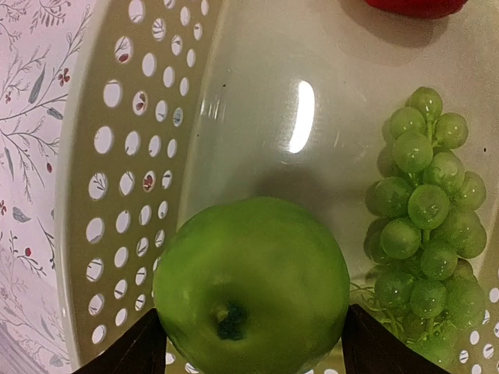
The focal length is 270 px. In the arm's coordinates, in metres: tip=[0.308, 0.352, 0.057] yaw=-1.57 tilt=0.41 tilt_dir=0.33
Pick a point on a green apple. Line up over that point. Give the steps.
Green apple: at (252, 284)
Spot straight below the gripper: (254, 321)
Gap right in the picture ~ 0.003 m
Gap up in the picture ~ 0.027 m
Picture right, in the arm's axes = (cos(yaw), sin(yaw)) = (cos(-1.57), sin(-1.57)) = (0.001, -1.000)
Picture up, in the arm's axes = (-sin(yaw), cos(yaw)) = (1.000, 0.001)
Move = gap right * picture right + gap up * picture up = 0.003 * (0.001, -1.000) + 0.027 * (1.000, 0.001) = (0.027, -0.003) m
Goal = tip + move = (0.308, 0.352) + (0.027, -0.003) = (0.335, 0.349) m
Length of the move = sqrt(0.027**2 + (-0.003)**2) = 0.027 m
Lined up already (within 0.02 m)? 0.027 >= 0.02, so no
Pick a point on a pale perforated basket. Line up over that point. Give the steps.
Pale perforated basket: at (205, 103)
Spot straight below the gripper: (254, 321)
Gap right in the picture ~ -0.031 m
Gap up in the picture ~ 0.095 m
Picture right, in the arm's axes = (cos(yaw), sin(yaw)) = (cos(-1.57), sin(-1.57)) = (0.001, -1.000)
Picture up, in the arm's axes = (-sin(yaw), cos(yaw)) = (1.000, 0.001)
Move = gap right * picture right + gap up * picture up = -0.031 * (0.001, -1.000) + 0.095 * (1.000, 0.001) = (0.095, 0.031) m
Goal = tip + move = (0.308, 0.352) + (0.095, 0.031) = (0.403, 0.383) m
Length of the move = sqrt(0.095**2 + 0.031**2) = 0.100 m
Lined up already (within 0.02 m)? 0.100 >= 0.02, so no
